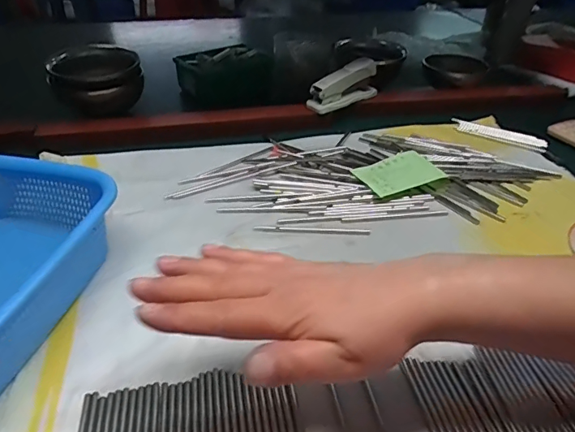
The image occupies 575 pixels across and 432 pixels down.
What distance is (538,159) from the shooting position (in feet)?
1.948

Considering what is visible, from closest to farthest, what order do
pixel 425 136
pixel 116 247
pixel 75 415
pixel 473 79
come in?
pixel 75 415 < pixel 116 247 < pixel 425 136 < pixel 473 79

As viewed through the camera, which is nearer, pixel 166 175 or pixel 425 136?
pixel 166 175

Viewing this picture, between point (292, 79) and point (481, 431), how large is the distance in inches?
23.61

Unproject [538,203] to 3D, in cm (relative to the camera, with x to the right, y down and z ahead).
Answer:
(27.7, -1.4, 49.7)

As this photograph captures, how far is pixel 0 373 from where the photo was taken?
1.008ft

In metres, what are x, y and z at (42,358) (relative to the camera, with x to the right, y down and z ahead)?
(-0.178, 0.104, 0.327)

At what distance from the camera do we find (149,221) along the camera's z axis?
47.0 cm

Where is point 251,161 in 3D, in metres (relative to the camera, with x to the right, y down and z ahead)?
(-0.046, -0.069, 0.567)

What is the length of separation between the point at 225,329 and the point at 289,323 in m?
0.033

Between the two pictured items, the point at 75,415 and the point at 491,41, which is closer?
the point at 75,415

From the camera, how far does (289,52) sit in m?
0.713

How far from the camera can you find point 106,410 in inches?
11.68

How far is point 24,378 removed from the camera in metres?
0.314

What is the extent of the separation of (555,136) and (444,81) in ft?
0.663

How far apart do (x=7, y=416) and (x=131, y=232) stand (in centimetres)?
19.8

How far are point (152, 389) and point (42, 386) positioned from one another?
0.076 meters

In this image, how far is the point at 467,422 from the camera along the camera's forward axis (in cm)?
29.7

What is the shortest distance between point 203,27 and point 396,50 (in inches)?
18.73

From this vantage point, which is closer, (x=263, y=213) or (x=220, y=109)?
(x=263, y=213)

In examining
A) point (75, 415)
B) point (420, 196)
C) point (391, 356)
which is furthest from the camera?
point (420, 196)

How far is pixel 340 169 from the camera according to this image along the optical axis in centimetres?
54.7

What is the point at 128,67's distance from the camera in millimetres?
653
